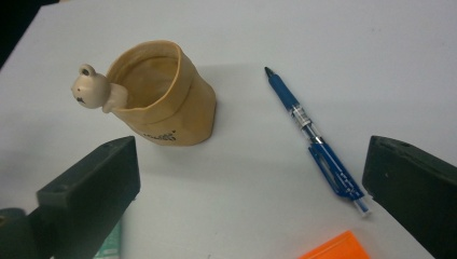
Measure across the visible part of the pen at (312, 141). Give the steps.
True span ~ 13.4 cm
Endpoints: (268, 78), (364, 215)
Span in the image = sqrt((364 - 268)**2 + (215 - 78)**2) = 167 px
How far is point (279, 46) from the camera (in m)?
0.240
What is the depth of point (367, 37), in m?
0.209
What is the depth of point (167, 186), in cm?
22.2
